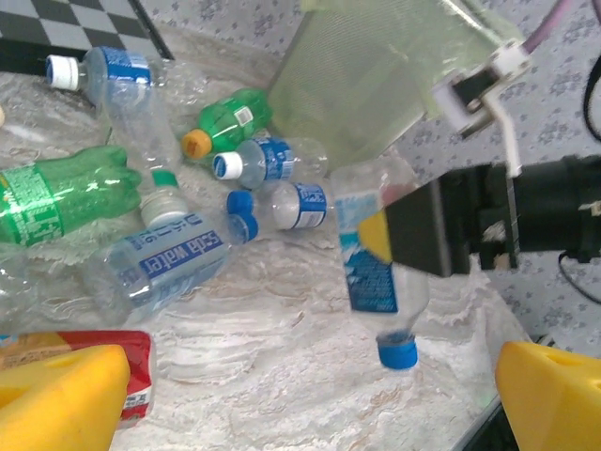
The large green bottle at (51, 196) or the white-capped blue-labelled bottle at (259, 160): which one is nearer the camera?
The nearer one is the large green bottle.
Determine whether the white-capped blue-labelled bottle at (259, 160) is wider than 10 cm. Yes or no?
No.
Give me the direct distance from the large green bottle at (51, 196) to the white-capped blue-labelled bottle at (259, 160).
Estimated: 8.5 in.
